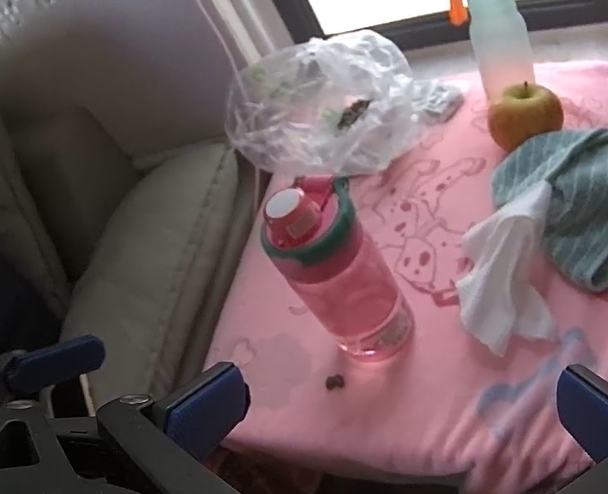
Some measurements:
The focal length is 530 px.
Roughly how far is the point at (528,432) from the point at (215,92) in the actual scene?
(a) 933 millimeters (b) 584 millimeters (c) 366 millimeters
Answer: (b)
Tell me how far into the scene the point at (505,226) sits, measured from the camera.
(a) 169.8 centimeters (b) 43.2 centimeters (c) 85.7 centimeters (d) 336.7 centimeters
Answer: (b)
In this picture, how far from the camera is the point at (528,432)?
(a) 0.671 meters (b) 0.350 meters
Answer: (b)
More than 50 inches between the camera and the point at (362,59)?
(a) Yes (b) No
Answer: (b)
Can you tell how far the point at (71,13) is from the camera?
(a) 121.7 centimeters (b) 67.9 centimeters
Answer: (b)
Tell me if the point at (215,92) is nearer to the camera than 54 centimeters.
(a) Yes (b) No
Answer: (b)
